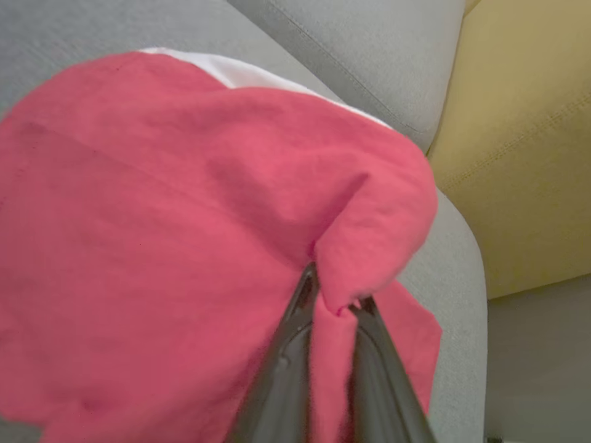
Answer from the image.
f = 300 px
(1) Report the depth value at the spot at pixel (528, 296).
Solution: 52.3 centimeters.
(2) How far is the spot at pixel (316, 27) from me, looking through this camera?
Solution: 44.6 centimeters.
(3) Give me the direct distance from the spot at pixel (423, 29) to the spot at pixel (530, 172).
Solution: 44.9 centimeters.
